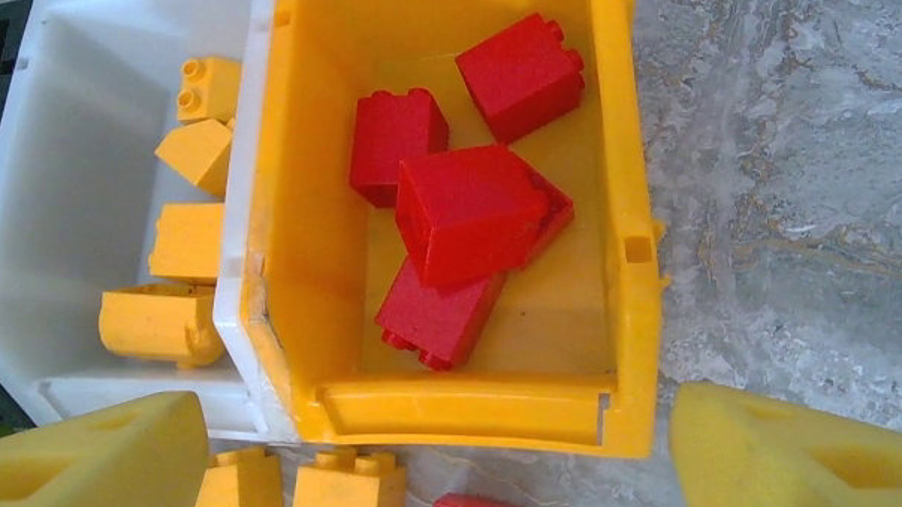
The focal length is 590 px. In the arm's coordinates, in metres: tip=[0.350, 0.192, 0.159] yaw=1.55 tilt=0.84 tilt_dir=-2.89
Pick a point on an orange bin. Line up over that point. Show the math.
Orange bin: pixel (631, 208)
Where the gripper would land: (529, 413)
Error right in the picture ≈ 0.037 m
Error up in the picture ≈ 0.051 m
Picture right, in the arm's axes = (cos(yaw), sin(yaw)) = (cos(1.55), sin(1.55)) = (0.021, 1.000)
Picture up, in the arm's axes = (-sin(yaw), cos(yaw)) = (-1.000, 0.021)
Move = error right * picture right + error up * picture up = 0.037 * (0.021, 1.000) + 0.051 * (-1.000, 0.021) = (-0.050, 0.038) m
Goal = tip + move = (0.350, 0.192) + (-0.050, 0.038) = (0.300, 0.230) m
Distance to move = sqrt((-0.050)^2 + 0.038^2) = 0.063 m
Lined up already (within 0.02 m)? 0.063 >= 0.02, so no
